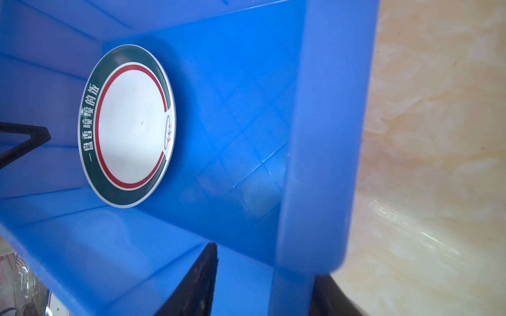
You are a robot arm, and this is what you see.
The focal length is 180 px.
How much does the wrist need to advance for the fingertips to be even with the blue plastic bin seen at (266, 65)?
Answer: The blue plastic bin seen at (266, 65) is 11.0 centimetres ahead.
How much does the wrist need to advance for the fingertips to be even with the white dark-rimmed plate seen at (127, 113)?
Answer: The white dark-rimmed plate seen at (127, 113) is 16.2 centimetres ahead.
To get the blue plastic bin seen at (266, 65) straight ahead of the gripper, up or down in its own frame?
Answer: In the tool frame, pointing straight at the blue plastic bin seen at (266, 65) requires the gripper to move up.
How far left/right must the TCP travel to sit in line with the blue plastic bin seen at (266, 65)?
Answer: Around 1.1 centimetres right.
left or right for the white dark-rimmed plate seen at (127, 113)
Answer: Left, I think.
